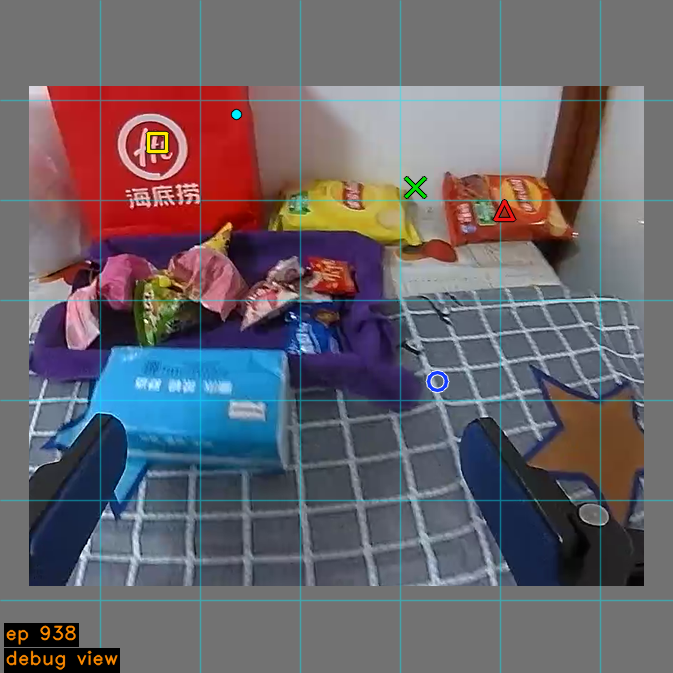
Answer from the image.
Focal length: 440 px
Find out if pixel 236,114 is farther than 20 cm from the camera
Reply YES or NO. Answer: YES
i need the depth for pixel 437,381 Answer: The depth is 39.2 cm.
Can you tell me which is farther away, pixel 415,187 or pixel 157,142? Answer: Pixel 415,187.
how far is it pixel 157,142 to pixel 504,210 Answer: Around 45.3 cm, point to point.
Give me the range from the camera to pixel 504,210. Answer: 55.8 cm.
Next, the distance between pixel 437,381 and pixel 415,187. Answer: Around 34.9 cm, point to point.
